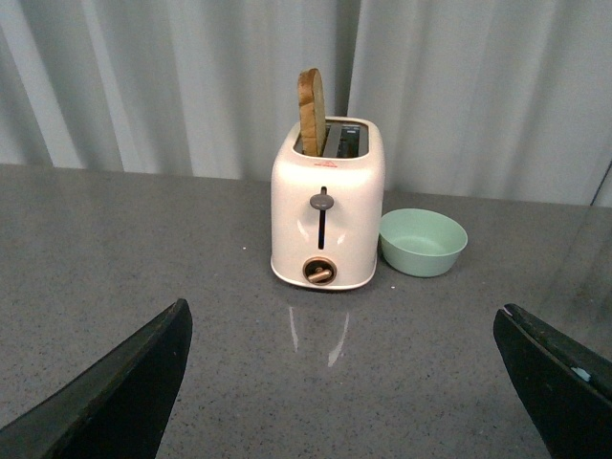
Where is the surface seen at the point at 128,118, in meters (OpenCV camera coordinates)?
(-0.328, -0.217, 0.703)

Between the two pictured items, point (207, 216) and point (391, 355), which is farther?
point (207, 216)

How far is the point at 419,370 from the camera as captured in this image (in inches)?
14.88

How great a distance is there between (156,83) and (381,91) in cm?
40.0

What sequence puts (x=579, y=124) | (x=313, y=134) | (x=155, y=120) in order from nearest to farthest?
(x=313, y=134) → (x=579, y=124) → (x=155, y=120)

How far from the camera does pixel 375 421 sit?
331 millimetres

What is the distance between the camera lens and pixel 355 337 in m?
0.416

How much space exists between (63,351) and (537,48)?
749 mm

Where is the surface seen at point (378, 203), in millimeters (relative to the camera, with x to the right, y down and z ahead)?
(79, -35, 419)

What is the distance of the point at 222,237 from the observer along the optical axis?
1.923 feet

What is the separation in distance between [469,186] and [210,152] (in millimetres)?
495

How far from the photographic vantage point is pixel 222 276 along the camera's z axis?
50.4cm

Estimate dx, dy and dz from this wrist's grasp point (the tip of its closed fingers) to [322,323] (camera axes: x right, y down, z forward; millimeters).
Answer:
(10, 79, 330)

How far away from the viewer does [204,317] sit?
1.434ft

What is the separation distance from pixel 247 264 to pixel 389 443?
0.293m

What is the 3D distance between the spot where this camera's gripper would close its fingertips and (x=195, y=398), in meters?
0.300

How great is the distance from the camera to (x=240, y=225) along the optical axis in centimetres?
61.9

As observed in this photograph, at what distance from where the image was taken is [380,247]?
56.0 centimetres

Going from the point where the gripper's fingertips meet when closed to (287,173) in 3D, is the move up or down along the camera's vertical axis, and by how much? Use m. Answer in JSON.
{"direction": "up", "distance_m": 0.086}

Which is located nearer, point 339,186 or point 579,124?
point 339,186

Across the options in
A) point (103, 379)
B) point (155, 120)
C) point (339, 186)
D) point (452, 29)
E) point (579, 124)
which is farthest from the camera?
point (155, 120)

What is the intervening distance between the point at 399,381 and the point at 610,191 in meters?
0.592

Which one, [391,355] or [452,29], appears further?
[452,29]

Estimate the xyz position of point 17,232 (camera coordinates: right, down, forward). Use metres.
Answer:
(-0.453, -0.003, 0.594)

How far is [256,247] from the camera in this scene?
0.563m

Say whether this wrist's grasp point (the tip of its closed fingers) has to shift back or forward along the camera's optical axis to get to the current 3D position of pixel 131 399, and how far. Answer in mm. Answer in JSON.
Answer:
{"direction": "back", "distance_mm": 29}

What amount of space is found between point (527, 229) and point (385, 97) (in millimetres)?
321
